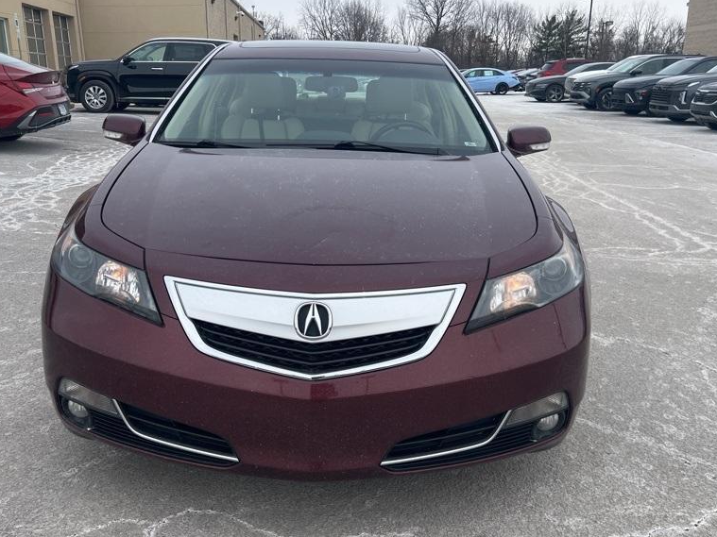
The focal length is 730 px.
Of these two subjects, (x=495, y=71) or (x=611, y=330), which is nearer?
(x=611, y=330)

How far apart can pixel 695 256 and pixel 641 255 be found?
0.41 metres

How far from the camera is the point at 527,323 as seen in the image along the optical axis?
2.25 meters

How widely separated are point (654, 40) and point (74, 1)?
6852 centimetres

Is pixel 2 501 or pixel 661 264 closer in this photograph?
pixel 2 501

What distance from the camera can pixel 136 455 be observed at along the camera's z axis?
8.12 feet

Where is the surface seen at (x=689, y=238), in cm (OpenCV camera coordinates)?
(280, -25, 631)

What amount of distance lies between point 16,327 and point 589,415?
2.94m

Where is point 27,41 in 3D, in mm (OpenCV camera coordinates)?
(-11137, -7658, 24576)

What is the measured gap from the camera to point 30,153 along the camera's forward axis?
32.9 ft

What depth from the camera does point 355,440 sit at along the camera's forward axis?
6.85 ft

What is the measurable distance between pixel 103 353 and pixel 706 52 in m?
40.8

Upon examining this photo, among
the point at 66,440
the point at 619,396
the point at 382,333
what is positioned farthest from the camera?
the point at 619,396

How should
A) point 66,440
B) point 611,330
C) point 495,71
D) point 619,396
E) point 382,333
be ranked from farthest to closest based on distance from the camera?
point 495,71, point 611,330, point 619,396, point 66,440, point 382,333

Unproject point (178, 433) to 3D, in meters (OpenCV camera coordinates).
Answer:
(-0.55, 0.50, 2.19)

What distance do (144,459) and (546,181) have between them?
23.8ft

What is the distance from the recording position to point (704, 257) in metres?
5.71

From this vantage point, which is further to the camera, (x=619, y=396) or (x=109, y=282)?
(x=619, y=396)

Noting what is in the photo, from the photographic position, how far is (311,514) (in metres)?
2.38

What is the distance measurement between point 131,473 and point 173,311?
78 cm

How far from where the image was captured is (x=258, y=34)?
71800 mm

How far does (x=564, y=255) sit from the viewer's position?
2.50 meters

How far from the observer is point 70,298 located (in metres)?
2.29
